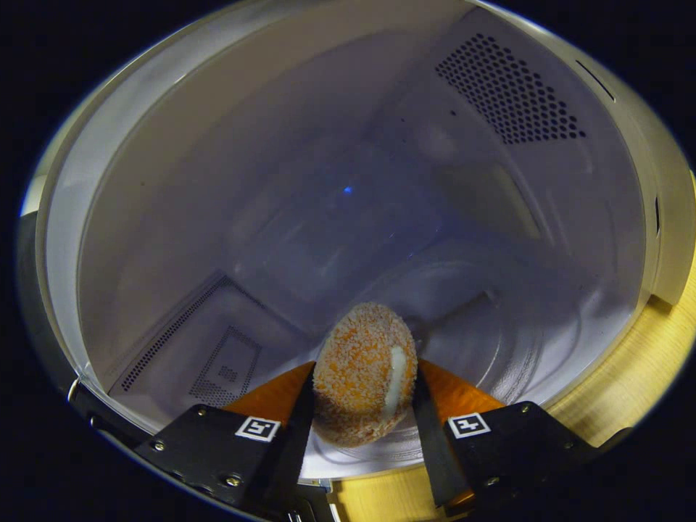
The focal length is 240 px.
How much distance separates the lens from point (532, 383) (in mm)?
74

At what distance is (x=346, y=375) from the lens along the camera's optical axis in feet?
0.316

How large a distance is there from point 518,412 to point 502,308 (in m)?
0.102

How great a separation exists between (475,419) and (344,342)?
0.074m

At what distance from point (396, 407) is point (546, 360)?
85 mm

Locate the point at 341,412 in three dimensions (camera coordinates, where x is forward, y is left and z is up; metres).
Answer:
(0.089, 0.005, -0.082)

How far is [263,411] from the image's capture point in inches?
2.77

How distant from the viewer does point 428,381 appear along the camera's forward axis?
9.4 cm

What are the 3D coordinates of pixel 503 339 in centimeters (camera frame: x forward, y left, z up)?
(11.7, -9.9, -5.7)

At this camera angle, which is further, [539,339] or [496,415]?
[539,339]

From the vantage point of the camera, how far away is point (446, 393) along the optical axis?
0.080m

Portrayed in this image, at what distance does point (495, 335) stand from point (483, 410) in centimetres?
8.1

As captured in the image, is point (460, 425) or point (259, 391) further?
point (259, 391)

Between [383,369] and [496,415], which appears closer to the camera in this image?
[496,415]

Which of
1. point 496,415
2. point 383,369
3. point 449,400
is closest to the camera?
point 496,415

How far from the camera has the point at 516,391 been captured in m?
0.080

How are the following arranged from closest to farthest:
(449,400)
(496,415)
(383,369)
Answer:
(496,415) → (449,400) → (383,369)

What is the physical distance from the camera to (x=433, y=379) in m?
0.095

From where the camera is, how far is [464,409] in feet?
0.209

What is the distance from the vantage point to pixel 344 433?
0.085 metres

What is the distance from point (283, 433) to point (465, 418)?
0.211 ft

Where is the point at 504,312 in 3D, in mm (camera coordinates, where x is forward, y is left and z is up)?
(131, -108, -40)
